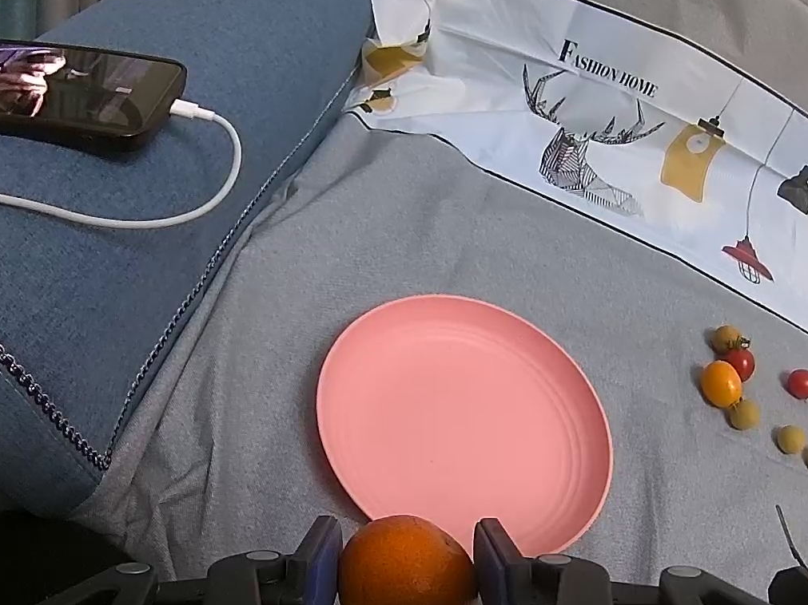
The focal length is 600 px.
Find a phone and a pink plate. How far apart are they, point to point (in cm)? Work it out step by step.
Phone: at (77, 96), depth: about 23.3 cm
Pink plate: at (455, 413), depth: about 38.8 cm
Offset across the image: about 25.1 cm
Depth offset = 38.8 - 23.3 = 15.5 cm
Straight-line distance = sqrt(offset across the image^2 + depth offset^2) = sqrt(25.1^2 + 15.5^2) = 29.5 cm
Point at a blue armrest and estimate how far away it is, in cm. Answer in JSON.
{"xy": [25, 331], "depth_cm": 20.4}
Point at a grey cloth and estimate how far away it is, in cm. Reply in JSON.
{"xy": [220, 468], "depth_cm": 31.3}
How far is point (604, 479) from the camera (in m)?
0.37
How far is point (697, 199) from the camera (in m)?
0.63
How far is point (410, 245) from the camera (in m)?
0.47
